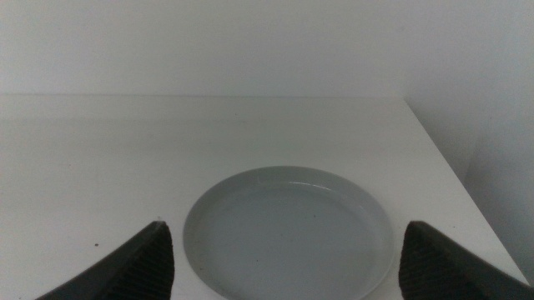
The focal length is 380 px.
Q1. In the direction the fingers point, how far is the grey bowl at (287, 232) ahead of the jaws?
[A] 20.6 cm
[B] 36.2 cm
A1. A

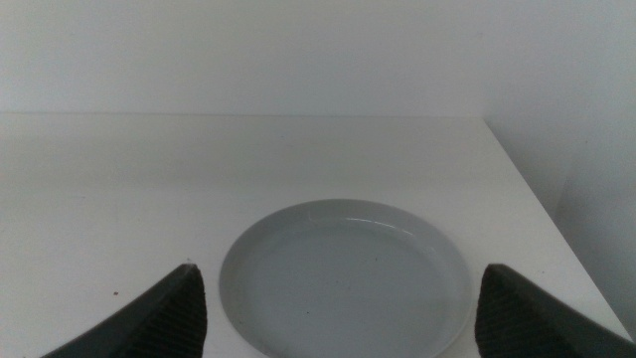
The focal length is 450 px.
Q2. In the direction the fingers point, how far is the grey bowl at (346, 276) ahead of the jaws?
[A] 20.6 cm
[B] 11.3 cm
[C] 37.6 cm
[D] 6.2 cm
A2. A

